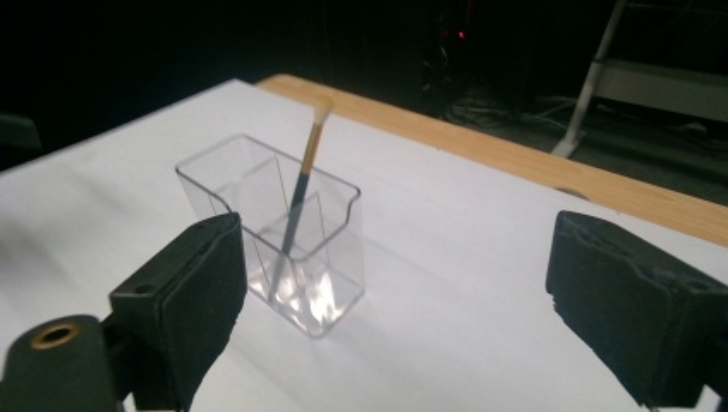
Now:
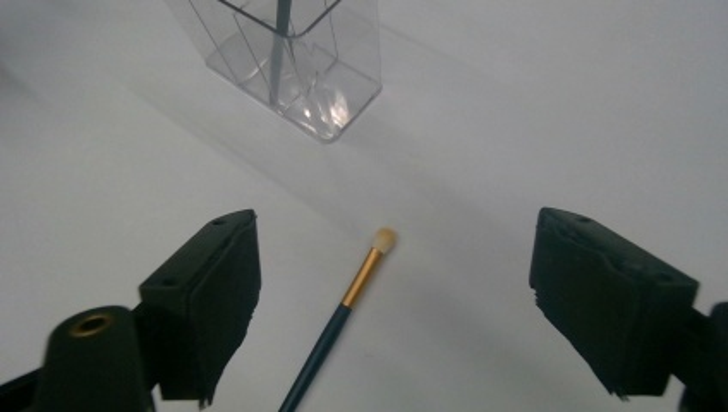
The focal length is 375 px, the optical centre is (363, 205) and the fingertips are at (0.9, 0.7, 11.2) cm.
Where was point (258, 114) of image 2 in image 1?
[257, 309]
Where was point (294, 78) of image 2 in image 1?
[293, 283]
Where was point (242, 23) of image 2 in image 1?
[259, 244]
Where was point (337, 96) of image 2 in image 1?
[327, 297]
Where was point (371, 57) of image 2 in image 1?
[356, 265]
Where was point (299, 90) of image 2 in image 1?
[295, 289]
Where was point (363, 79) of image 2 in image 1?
[349, 283]
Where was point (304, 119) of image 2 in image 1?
[297, 315]
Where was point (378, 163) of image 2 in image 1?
[360, 360]
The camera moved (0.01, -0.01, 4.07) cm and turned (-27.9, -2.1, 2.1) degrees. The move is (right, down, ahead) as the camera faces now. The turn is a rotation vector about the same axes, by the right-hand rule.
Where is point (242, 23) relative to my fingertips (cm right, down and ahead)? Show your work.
Match in image 1: (259, 244)
Lens distortion: small, but the shift is too small to rely on once the turn is undone
Estimated depth ≈ 17.3 cm
Right of the camera = (x − centre x) × depth / focal length = (242 − 363) × 17.3 / 375 = -5.6 cm
Down from the camera = (y − centre y) × depth / focal length = (23 − 205) × 17.3 / 375 = -8.4 cm
From the fingertips = (right, down, depth) − fingertips = (-5.6, -8.4, 17.3) − (0.9, 0.7, 11.2) = (-6.5, -9.1, 6.1) cm
If I closed now, would that point be between the fingertips? no
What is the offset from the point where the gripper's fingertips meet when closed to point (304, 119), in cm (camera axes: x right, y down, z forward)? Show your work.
Match in image 1: (297, 315)
Lens distortion: small, but the shift is too small to rely on once the turn is undone
Estimated depth ≈ 22.7 cm
Right of the camera = (x − centre x) × depth / focal length = (304 − 363) × 22.7 / 375 = -3.6 cm
Down from the camera = (y − centre y) × depth / focal length = (119 − 205) × 22.7 / 375 = -5.2 cm
From the fingertips = (right, down, depth) − fingertips = (-3.6, -5.2, 22.7) − (0.9, 0.7, 11.2) = (-4.5, -5.9, 11.5) cm
If I closed now, would that point be between the fingertips? no
